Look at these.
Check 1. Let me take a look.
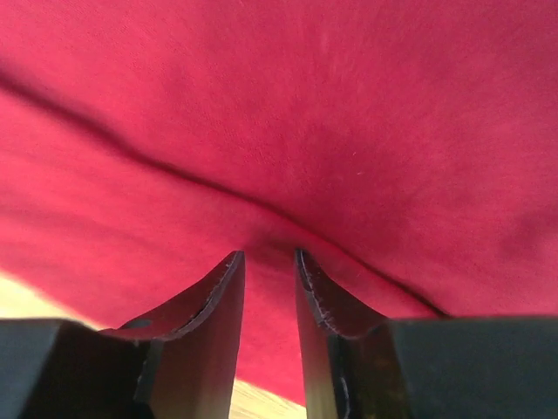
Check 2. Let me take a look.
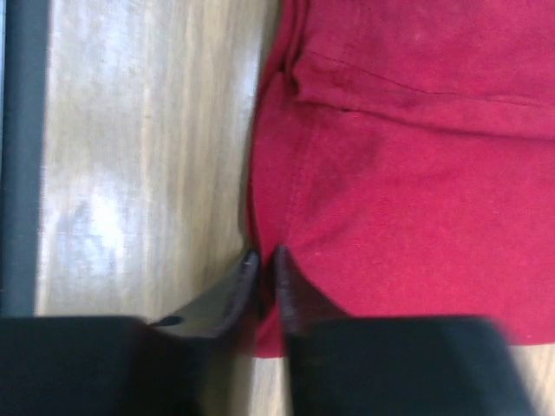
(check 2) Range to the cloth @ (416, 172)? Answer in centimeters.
Its depth is about 15.4 centimeters.
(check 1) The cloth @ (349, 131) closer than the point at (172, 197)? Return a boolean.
true
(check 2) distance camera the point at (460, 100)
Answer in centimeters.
It's about 14.9 centimeters away.
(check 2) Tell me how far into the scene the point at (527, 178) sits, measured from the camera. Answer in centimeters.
Somewhere near 16.9 centimeters.
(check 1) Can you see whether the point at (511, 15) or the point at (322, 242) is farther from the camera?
The point at (322, 242) is farther.
